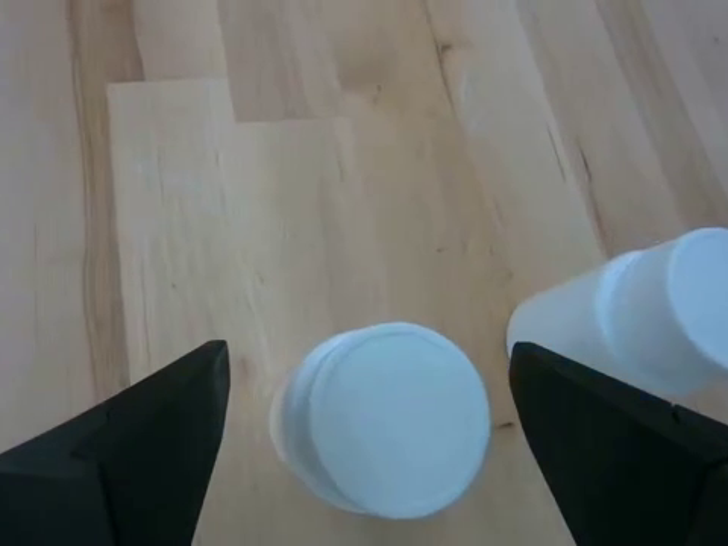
Work out which of the point at [369, 240] and the point at [604, 34] is closer to the camera. The point at [369, 240].
Need the closer of the point at [213, 84] and the point at [123, 252] to the camera. The point at [123, 252].
Length of the straight line joining the point at [69, 241] and the point at [693, 47]? Roughly 29.3cm.
If I drew a straight line from the point at [213, 84] to the point at [604, 34], how long would it be? Roughly 18.4cm.
What distance separates the point at [693, 47] from the camera? Roughly 25.2cm.
What's the distance from my viewpoint to the point at [69, 241]? Roughly 15.1cm.
How far do you reckon the point at [369, 240] is from the point at [123, 252]? Roughly 8.3cm.
At what distance from the camera does the point at [241, 296] appear? Roughly 16.0cm.
